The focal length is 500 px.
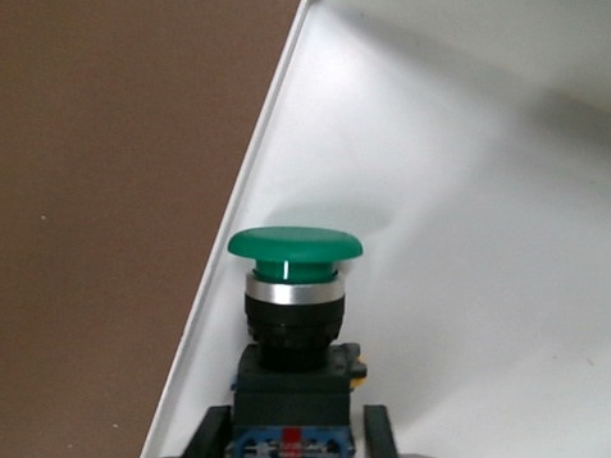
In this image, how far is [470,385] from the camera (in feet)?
0.67

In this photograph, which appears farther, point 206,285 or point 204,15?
point 204,15

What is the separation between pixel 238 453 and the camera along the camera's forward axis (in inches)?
5.38

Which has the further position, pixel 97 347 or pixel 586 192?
pixel 97 347

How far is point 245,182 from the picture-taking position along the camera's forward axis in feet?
0.67

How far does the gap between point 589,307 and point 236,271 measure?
0.475ft

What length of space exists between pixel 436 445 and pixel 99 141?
0.21 m

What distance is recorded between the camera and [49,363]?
250 mm

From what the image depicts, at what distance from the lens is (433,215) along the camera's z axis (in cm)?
19.7

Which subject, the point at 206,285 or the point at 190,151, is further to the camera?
the point at 190,151

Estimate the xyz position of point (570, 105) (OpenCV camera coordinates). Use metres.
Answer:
(0.098, -0.046, 0.179)

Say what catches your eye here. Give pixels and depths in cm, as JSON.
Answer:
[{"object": "drawer", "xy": [532, 260], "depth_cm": 19.3}, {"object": "green-capped button", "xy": [293, 247], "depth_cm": 13.6}]

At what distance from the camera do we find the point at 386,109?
0.19 m

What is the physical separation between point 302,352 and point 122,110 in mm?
162

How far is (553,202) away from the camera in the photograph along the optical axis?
18.9 cm

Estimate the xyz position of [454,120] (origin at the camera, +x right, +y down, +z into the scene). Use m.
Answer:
(0.058, -0.042, 0.192)

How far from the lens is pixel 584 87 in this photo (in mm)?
165

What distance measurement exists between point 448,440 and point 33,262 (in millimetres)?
212
